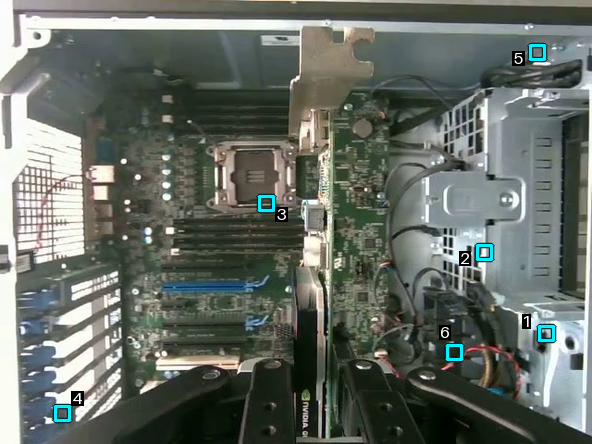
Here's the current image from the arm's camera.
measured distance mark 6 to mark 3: 0.229 meters.
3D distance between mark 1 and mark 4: 0.397 meters.
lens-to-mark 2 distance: 0.321 meters.
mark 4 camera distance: 0.282 meters.
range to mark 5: 0.289 meters.
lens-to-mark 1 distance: 0.302 meters.
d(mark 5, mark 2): 0.169 meters.
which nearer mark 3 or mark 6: Mark 6.
